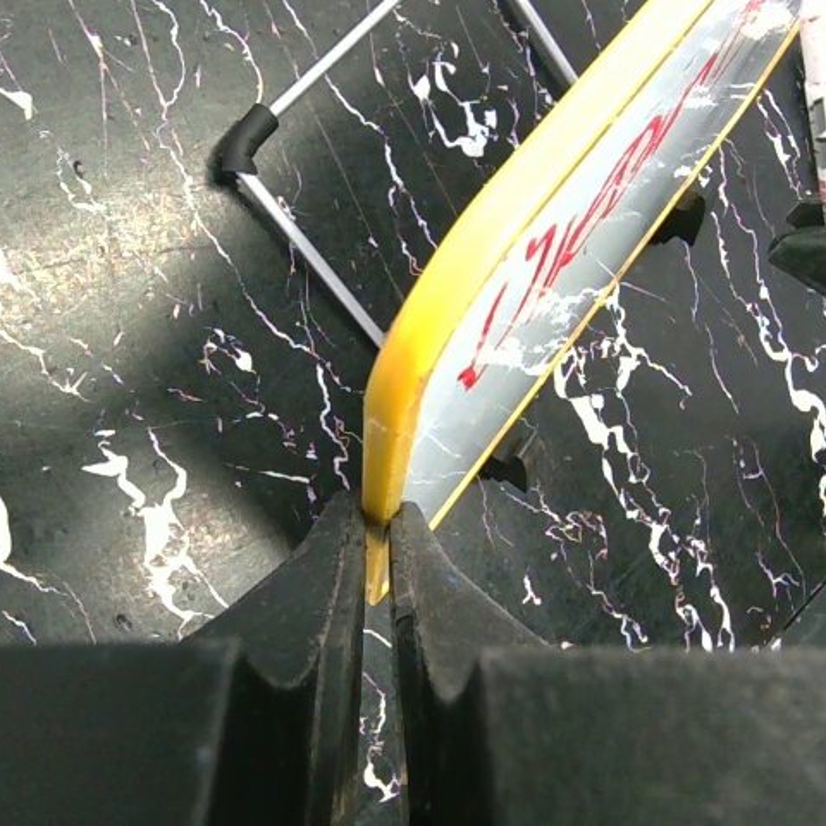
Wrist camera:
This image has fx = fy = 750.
[request] Distance of the thin metal rod @ column 252, row 181 from the gripper fingertips? (in cm) No need to be exact.
[reply] 15
